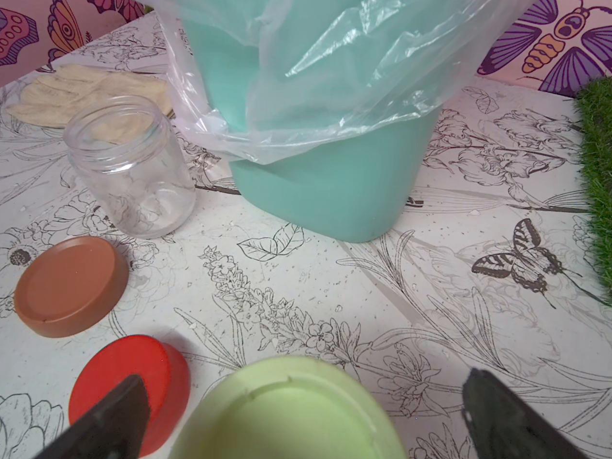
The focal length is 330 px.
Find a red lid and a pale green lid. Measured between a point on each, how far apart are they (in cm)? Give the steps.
Red lid: at (135, 354), depth ≈ 22.7 cm
Pale green lid: at (290, 435), depth ≈ 11.1 cm
Offset in the image plane ≈ 11.6 cm
Depth offset = 22.7 - 11.1 = 11.6 cm
Straight-line distance = sqrt(offset in the image plane^2 + depth offset^2) = sqrt(11.6^2 + 11.6^2) = 16.4 cm
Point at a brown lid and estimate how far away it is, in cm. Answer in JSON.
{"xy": [71, 286], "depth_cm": 27.4}
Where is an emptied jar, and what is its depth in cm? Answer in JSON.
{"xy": [126, 155], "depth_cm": 25.4}
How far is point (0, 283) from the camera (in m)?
0.299
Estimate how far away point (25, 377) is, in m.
0.248
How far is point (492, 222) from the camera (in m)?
0.325
